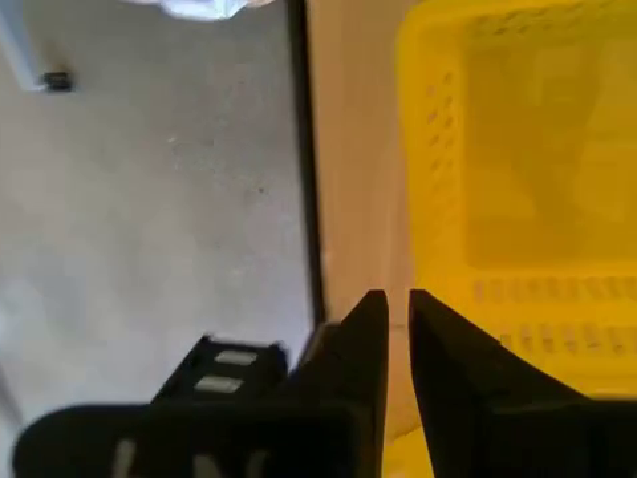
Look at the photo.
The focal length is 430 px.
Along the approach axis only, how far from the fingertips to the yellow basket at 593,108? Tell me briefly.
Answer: Around 7.1 cm to go.
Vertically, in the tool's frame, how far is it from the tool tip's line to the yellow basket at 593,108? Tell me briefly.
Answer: 4.5 cm up relative to the gripper axis.
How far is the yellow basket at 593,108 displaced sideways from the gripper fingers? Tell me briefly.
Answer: Approximately 7.7 cm right.
